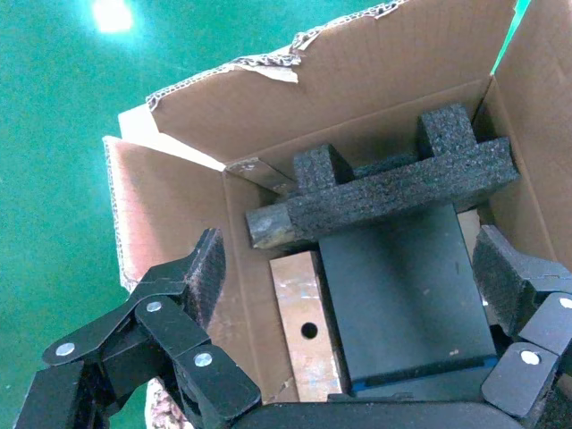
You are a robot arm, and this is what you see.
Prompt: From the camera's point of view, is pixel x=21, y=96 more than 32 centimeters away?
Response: Yes

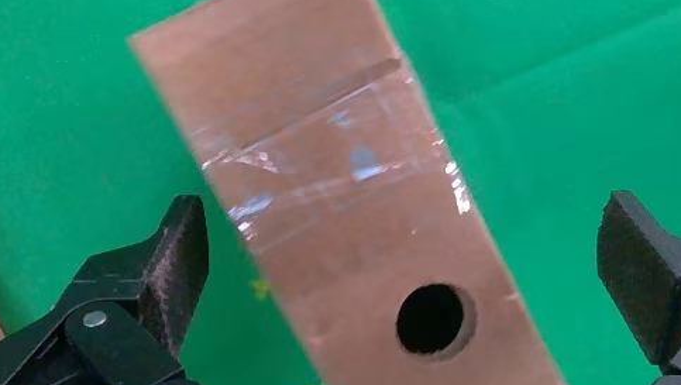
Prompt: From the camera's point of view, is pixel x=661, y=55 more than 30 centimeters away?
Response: Yes

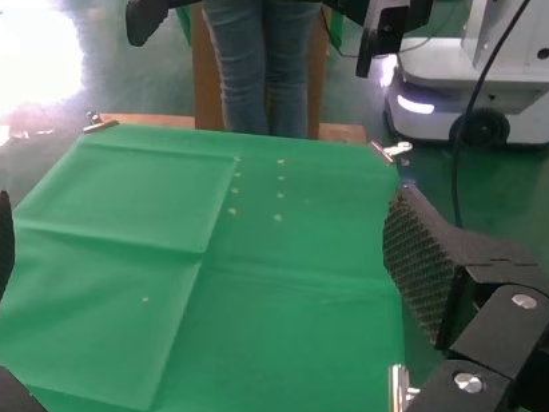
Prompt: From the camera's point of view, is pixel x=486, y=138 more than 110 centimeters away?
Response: Yes

